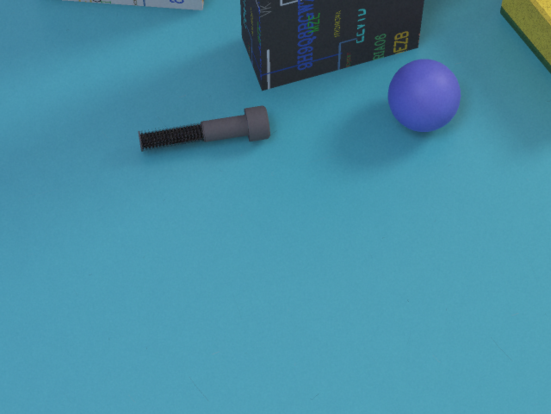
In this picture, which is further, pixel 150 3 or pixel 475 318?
pixel 150 3

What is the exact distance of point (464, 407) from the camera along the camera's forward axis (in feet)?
2.709

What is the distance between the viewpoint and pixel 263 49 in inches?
34.60

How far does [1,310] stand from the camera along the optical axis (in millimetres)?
853

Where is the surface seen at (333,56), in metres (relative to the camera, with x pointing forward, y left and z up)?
(0.907, -0.032, 0.084)

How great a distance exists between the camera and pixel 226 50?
92.9 centimetres

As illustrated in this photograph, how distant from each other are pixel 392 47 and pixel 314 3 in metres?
0.078

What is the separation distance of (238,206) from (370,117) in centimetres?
9.2

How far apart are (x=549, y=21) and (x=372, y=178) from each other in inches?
5.12

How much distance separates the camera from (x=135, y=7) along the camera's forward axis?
37.14 inches

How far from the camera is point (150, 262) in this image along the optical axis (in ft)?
2.839

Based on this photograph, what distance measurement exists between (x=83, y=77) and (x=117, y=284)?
0.132m

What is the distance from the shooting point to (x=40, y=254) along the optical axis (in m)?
0.868

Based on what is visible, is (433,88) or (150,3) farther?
(150,3)

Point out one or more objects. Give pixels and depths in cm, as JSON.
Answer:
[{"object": "ball", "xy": [424, 95], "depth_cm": 87.1}]

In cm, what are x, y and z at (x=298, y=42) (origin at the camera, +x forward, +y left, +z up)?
(88.4, -1.2, 8.9)

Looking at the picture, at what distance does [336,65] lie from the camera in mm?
917
